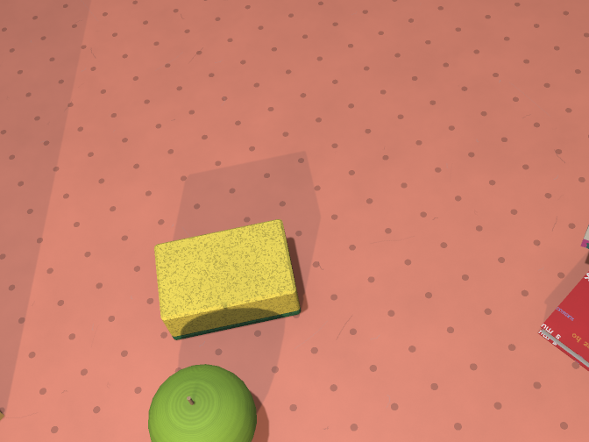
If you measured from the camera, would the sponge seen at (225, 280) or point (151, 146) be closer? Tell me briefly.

the sponge seen at (225, 280)

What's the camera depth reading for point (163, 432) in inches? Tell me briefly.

Looks like 20.2 inches.

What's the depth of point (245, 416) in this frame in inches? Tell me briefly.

About 20.6 inches.

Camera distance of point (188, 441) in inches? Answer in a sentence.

It's roughly 20.0 inches from the lens.

